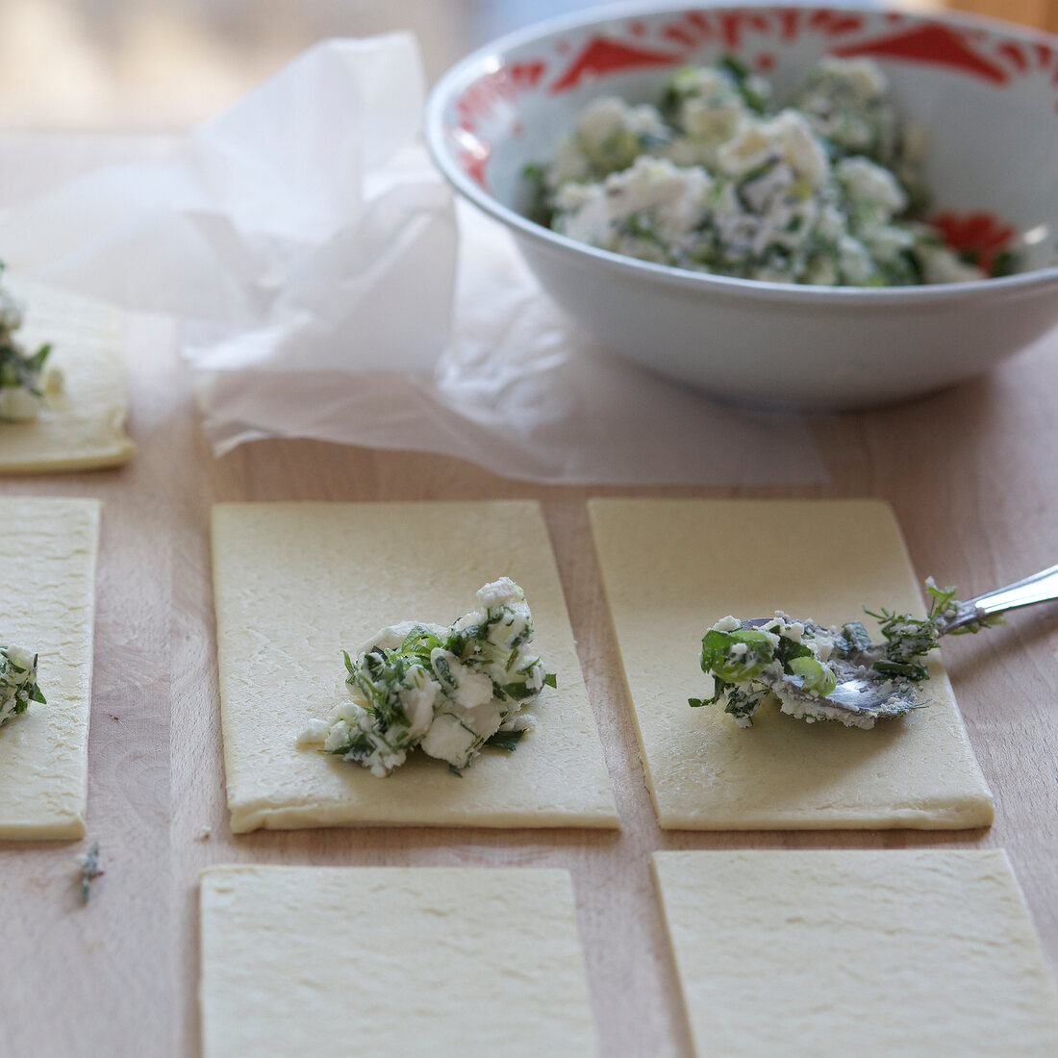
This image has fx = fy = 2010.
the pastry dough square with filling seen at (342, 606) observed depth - 55.4 cm.
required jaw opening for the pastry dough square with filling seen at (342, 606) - 9.8 cm.
